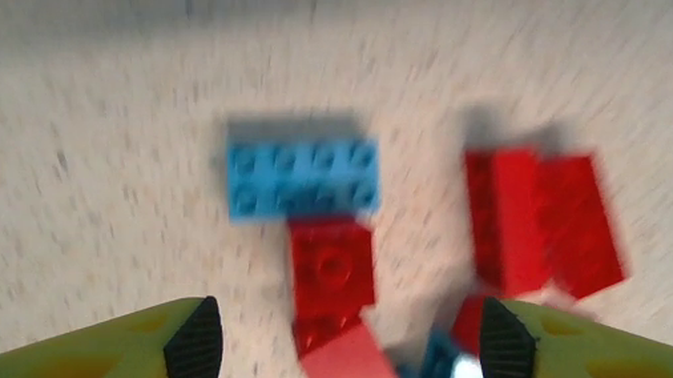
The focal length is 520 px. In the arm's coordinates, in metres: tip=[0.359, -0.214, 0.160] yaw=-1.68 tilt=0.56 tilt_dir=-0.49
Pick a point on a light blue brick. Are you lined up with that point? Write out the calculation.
Light blue brick: at (319, 179)
Going straight down, the gripper lands at: (290, 236)
Error right in the picture: about 0.015 m
Error up in the picture: about 0.022 m
Picture right, in the arm's axes = (cos(yaw), sin(yaw)) = (cos(-1.68), sin(-1.68)) = (-0.109, -0.994)
Picture up, in the arm's axes = (-sin(yaw), cos(yaw)) = (0.994, -0.109)
Move = error right * picture right + error up * picture up = 0.015 * (-0.109, -0.994) + 0.022 * (0.994, -0.109) = (0.020, -0.017) m
Target = tip + move = (0.359, -0.214) + (0.020, -0.017) = (0.379, -0.231) m
Distance to move = sqrt(0.020^2 + (-0.017)^2) = 0.026 m
Lined up (within 0.02 m)? 0.026 >= 0.02, so no
